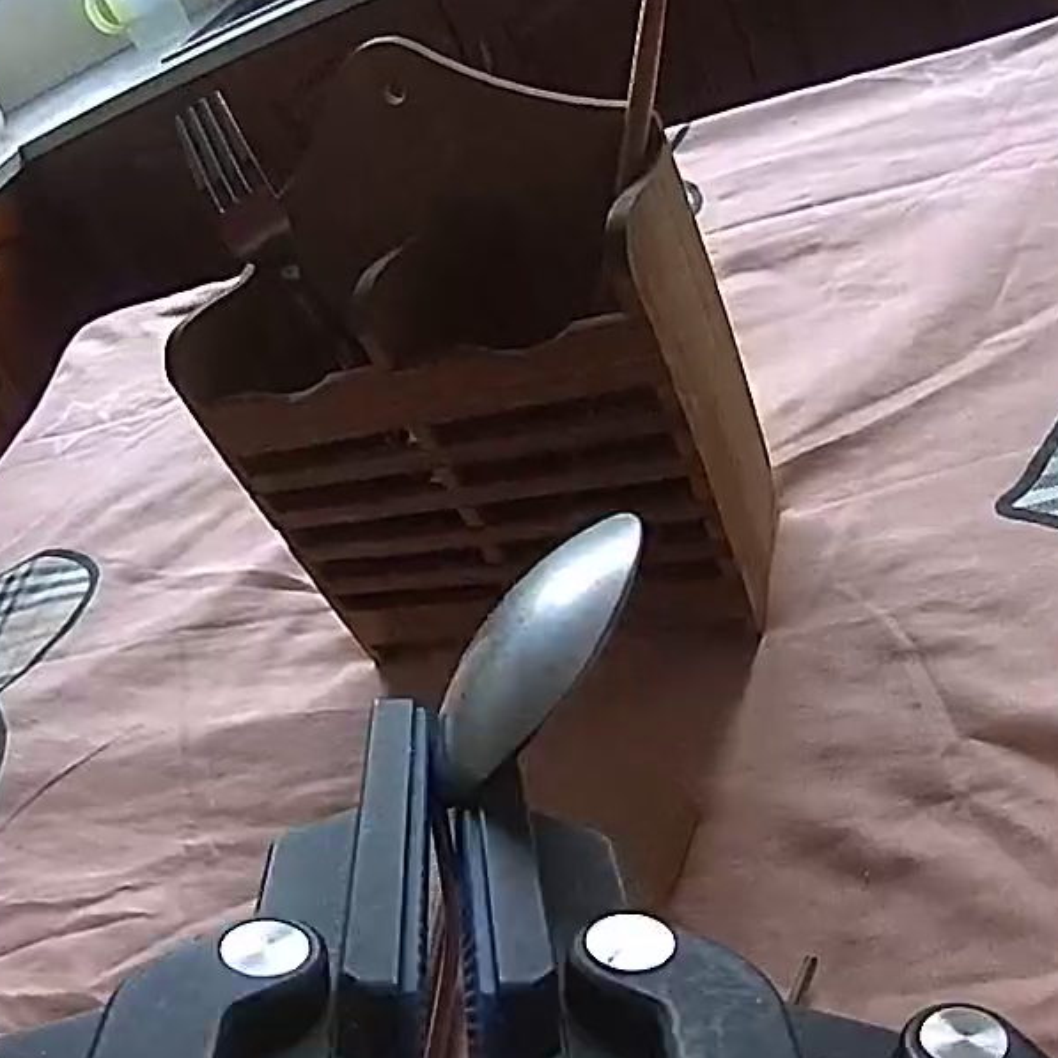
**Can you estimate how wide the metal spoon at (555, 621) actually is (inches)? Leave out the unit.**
0.4

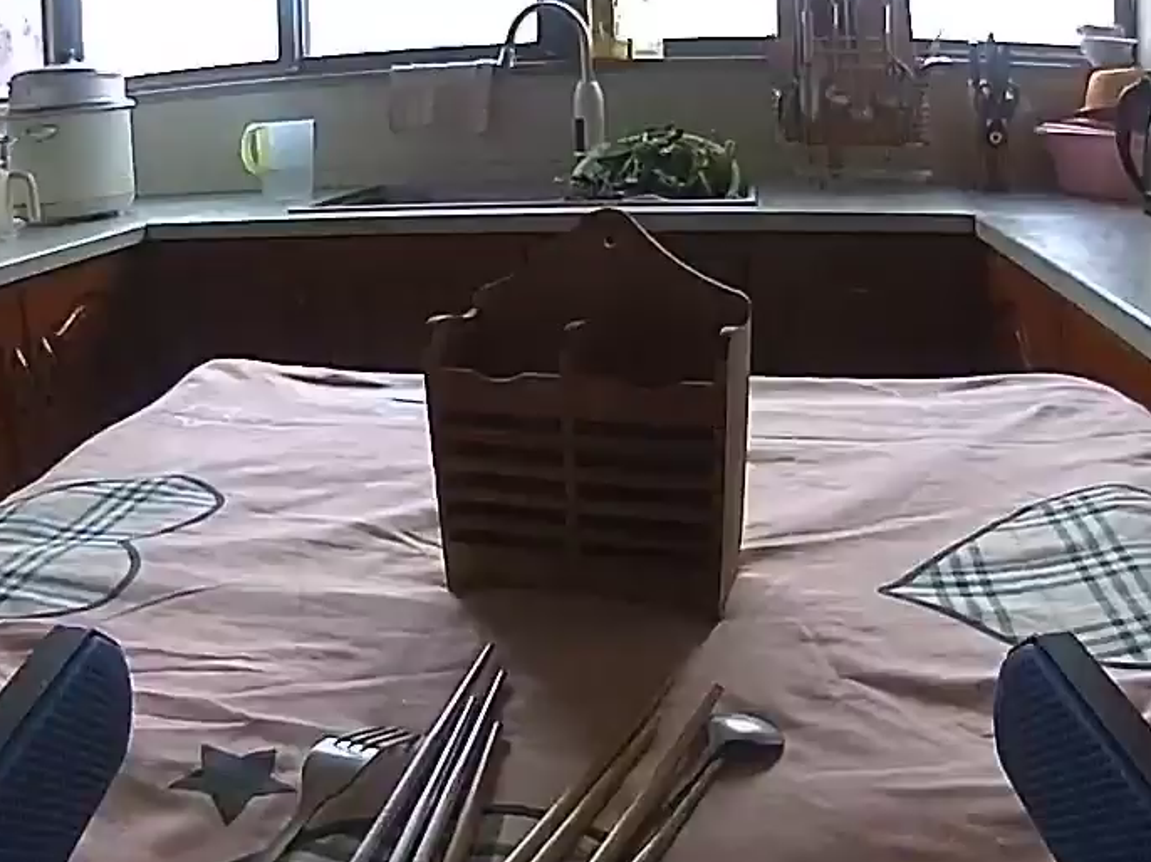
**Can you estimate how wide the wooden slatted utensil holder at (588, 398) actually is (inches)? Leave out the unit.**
5.9

